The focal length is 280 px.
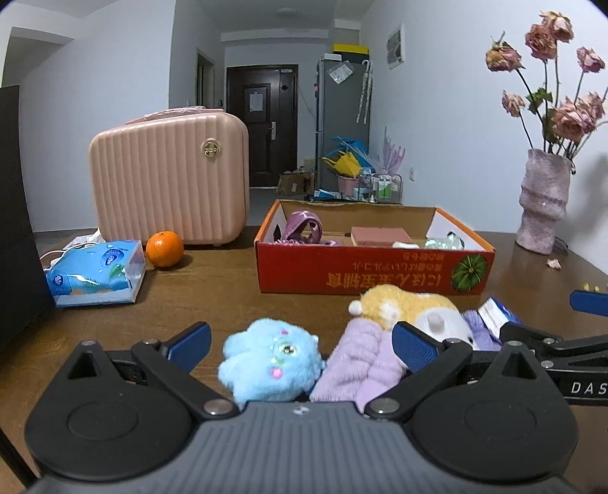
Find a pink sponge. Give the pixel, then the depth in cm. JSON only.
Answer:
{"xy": [380, 236], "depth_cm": 47.5}

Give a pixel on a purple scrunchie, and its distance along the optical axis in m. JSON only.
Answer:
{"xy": [302, 228], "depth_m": 0.376}

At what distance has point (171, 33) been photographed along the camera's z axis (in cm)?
186.3

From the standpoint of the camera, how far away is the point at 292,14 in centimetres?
286.2

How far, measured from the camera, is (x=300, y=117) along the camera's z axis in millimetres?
4311

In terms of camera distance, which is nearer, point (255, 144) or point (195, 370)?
point (195, 370)

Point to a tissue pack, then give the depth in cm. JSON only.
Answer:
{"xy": [95, 274], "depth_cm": 29.7}

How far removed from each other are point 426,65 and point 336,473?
6.417ft

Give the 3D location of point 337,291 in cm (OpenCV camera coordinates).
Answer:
(4.4, 4.7, 36.0)

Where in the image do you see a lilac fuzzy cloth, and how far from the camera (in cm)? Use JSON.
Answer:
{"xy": [361, 365], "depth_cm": 19.3}

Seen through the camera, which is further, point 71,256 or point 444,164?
point 444,164

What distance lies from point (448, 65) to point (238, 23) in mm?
3519

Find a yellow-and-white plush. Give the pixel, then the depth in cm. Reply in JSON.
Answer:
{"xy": [410, 308], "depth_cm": 24.4}

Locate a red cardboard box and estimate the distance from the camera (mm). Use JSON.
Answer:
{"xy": [374, 276], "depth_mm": 348}

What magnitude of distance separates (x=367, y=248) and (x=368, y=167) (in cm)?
212.1

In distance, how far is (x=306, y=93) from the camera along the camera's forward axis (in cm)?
412.6

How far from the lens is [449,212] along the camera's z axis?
1.332m

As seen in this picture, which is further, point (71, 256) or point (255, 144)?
point (255, 144)

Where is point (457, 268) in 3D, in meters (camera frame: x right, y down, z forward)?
(0.207, 0.019, 0.340)

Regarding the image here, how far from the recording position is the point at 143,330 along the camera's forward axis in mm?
282

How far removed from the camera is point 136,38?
180.7 centimetres

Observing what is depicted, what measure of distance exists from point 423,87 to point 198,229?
170.6 centimetres

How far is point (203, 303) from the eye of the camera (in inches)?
13.41
